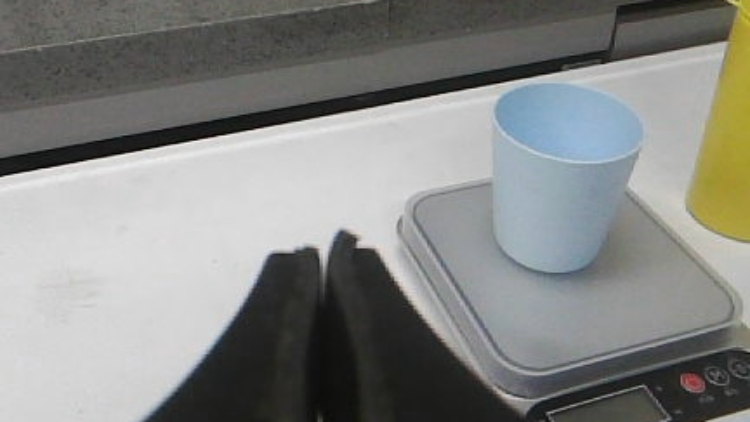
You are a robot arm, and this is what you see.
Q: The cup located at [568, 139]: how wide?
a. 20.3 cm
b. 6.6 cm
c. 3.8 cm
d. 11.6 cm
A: b. 6.6 cm
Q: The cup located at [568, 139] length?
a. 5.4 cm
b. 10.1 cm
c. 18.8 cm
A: b. 10.1 cm
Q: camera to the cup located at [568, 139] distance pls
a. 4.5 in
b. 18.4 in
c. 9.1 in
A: b. 18.4 in
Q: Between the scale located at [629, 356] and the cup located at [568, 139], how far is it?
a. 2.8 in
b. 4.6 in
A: b. 4.6 in
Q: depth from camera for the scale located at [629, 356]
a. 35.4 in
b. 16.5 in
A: b. 16.5 in
